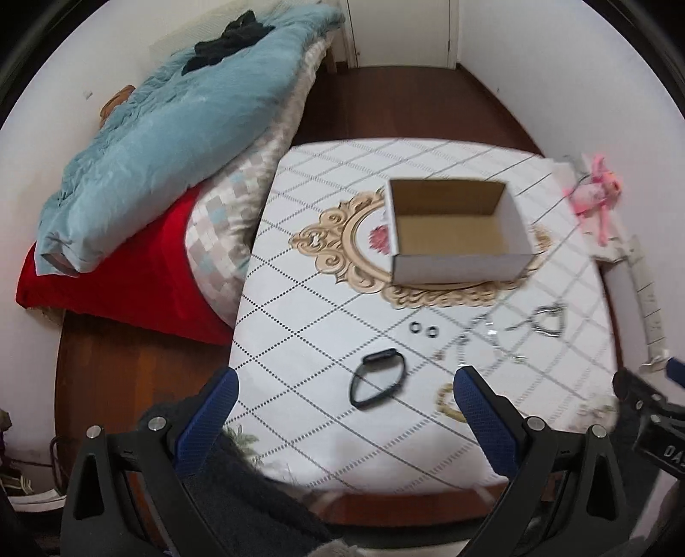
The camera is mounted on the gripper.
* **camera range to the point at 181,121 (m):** 0.335
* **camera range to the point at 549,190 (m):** 0.366
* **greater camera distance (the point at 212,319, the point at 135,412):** point at 135,412
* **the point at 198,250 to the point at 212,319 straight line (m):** 0.148
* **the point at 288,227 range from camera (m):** 0.391
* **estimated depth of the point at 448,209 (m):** 0.356
